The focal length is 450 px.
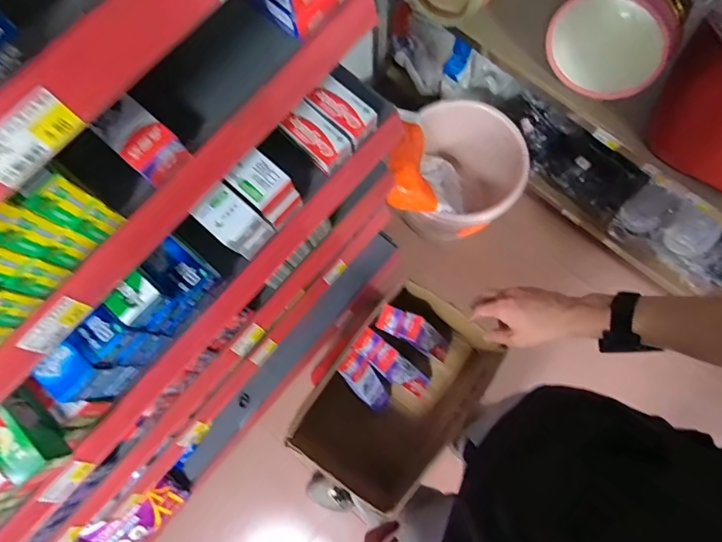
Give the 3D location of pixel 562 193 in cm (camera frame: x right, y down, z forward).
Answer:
(60.7, -23.2, 134.4)

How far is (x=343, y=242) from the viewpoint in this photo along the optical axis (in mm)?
986

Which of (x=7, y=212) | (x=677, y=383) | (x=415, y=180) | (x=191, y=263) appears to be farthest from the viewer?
(x=415, y=180)

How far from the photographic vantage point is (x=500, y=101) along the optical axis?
1.392 meters

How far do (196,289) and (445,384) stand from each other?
618 millimetres

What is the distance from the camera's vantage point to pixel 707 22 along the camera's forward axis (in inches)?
27.11

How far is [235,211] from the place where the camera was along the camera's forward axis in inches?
20.64

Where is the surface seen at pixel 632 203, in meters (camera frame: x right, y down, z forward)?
(0.776, -0.194, 1.279)

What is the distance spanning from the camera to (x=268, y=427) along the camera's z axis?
125.6cm

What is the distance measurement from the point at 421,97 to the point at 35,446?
141.8cm

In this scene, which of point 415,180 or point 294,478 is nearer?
point 415,180

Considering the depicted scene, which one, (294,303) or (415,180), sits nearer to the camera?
(294,303)

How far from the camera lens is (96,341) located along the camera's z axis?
1.512 ft

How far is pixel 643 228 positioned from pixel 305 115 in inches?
42.38

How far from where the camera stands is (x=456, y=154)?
1.444 m

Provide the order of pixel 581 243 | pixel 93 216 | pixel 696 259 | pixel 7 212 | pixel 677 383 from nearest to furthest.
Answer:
pixel 7 212 < pixel 93 216 < pixel 677 383 < pixel 696 259 < pixel 581 243

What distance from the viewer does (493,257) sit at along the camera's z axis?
1.599 m

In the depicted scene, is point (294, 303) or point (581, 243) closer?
point (294, 303)

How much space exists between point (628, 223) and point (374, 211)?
76.7cm

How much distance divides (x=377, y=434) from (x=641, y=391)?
0.475 meters

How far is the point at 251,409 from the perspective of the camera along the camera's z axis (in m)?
1.223

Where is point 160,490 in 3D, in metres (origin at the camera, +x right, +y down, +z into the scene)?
(-0.492, 0.538, 1.098)

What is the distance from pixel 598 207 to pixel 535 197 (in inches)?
8.87
